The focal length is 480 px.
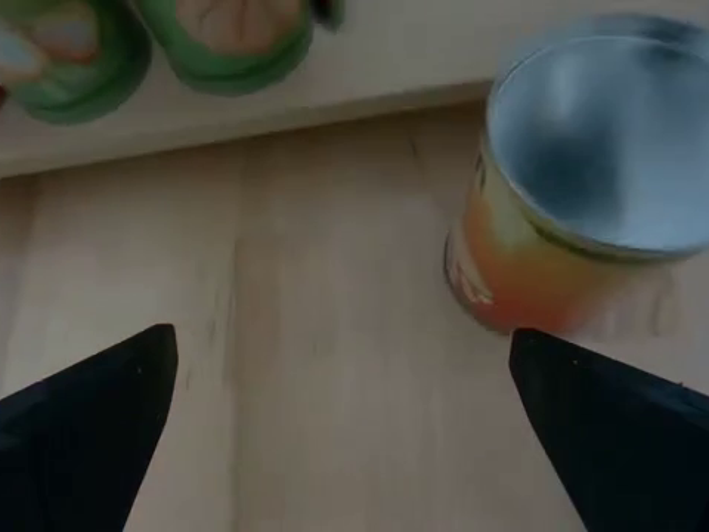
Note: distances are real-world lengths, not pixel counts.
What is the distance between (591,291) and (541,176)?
1.65 inches

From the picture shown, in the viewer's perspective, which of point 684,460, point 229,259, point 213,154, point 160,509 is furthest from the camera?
point 213,154

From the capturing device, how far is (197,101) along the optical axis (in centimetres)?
20.2

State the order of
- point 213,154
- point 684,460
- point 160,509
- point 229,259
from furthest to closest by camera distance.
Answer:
point 213,154
point 229,259
point 160,509
point 684,460

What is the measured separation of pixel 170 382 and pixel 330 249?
0.128m

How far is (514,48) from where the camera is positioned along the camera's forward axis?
198 millimetres

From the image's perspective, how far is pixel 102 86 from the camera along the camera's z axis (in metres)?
0.195

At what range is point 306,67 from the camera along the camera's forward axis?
20.4 cm

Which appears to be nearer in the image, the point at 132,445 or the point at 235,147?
the point at 132,445

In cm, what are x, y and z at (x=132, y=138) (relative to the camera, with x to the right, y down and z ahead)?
(-9.6, -5.5, 19.9)

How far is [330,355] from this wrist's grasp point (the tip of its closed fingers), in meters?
0.095

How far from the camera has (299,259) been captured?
0.218 m

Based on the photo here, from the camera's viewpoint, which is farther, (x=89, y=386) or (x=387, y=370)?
(x=387, y=370)

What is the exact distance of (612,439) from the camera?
82 millimetres

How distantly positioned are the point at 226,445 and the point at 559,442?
0.139 meters

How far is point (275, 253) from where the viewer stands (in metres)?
0.220

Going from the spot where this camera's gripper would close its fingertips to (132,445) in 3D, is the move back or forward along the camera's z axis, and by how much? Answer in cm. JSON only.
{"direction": "back", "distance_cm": 2.9}

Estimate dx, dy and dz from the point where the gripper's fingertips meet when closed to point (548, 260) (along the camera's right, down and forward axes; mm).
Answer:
(50, -22, 19)

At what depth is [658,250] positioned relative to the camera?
0.365 ft

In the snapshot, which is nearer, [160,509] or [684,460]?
[684,460]

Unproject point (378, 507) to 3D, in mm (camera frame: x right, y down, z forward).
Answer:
(9, 92, 181)

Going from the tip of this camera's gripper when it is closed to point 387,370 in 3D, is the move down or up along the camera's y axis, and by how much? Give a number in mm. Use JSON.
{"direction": "down", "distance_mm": 23}

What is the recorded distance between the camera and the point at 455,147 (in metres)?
0.233

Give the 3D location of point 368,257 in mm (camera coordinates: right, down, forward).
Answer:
(6, -4, 217)

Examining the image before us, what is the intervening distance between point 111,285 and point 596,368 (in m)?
0.207

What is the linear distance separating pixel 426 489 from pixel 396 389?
0.127 feet
